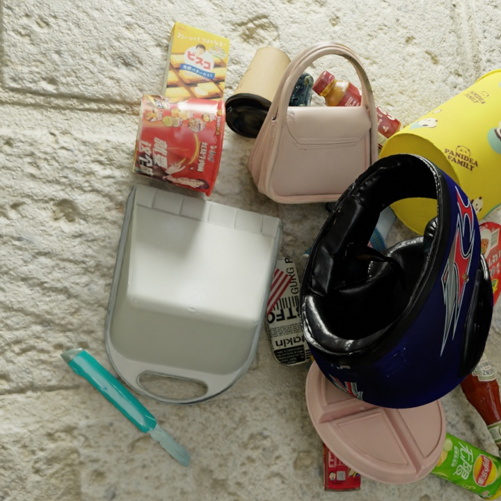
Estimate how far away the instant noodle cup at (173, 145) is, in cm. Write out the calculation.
Opposite edges: (196, 98), (184, 187)
Real size parallel to the image plane ≈ 12.3 cm
Size in the image = √((196 - 184)² + (187 - 98)²) = 90 px
Focal length ≈ 640 px
Depth = focal length × real size / size in the image = 640 × 12.3 / 90 = 87.5 cm
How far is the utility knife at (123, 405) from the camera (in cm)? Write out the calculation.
Opposite edges: (67, 350), (190, 459)
Real size parallel to the image plane ≈ 21.1 cm
Size in the image = √((190 - 67)² + (459 - 350)²) = 164 px
Depth = focal length × real size / size in the image = 640 × 21.1 / 164 = 82.3 cm
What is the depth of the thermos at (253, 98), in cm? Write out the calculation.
Opposite edges: (272, 46), (235, 132)
Real size parallel to the image plane ≈ 14.4 cm
Size in the image = √((272 - 235)² + (132 - 46)²) = 94 px
Depth = focal length × real size / size in the image = 640 × 14.4 / 94 = 98.0 cm
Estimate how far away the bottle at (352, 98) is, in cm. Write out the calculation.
Opposite edges: (318, 76), (391, 136)
Real size parallel to the image plane ≈ 15.9 cm
Size in the image = √((391 - 318)² + (136 - 76)²) = 94 px
Depth = focal length × real size / size in the image = 640 × 15.9 / 94 = 108.3 cm
